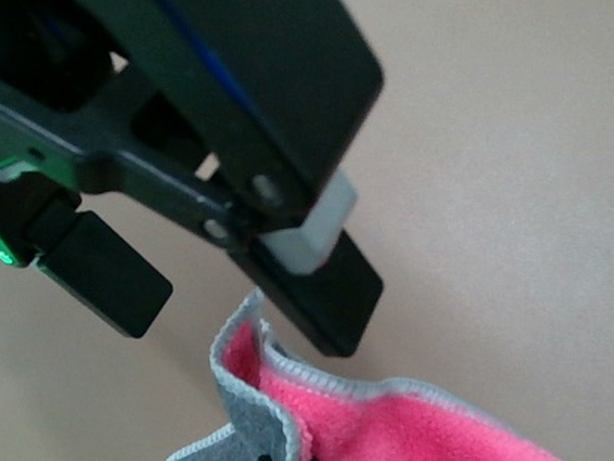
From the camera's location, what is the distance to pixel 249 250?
13.6 cm

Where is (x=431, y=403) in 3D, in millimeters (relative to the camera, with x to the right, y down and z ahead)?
(33, 47, 150)

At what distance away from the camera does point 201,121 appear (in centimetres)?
11.0

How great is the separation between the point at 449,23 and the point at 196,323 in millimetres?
305

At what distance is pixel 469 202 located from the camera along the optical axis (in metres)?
0.408

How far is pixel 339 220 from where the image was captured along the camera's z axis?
0.454 feet

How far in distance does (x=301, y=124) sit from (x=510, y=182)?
1.061 feet

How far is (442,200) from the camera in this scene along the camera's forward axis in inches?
16.36

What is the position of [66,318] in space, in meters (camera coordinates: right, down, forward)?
(-0.211, 0.078, 0.507)

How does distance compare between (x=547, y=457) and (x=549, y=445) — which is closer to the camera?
(x=547, y=457)

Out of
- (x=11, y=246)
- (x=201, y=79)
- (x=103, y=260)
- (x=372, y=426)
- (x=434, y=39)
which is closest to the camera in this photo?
(x=201, y=79)

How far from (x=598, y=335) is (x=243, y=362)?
0.928 feet

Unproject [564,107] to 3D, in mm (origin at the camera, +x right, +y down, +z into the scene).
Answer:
(180, -85, 403)

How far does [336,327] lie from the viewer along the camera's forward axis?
0.160 metres

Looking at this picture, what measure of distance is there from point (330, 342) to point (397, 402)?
0.99 inches

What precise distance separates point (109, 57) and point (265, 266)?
0.059 metres

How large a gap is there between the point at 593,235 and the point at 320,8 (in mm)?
322

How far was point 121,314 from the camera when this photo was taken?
23.0 centimetres

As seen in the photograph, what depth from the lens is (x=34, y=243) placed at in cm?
20.7

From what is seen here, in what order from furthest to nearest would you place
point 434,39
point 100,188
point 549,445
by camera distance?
point 434,39 → point 549,445 → point 100,188

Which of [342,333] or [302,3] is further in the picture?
[342,333]

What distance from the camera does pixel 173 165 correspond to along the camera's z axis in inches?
4.89

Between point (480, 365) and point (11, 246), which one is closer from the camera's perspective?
point (11, 246)
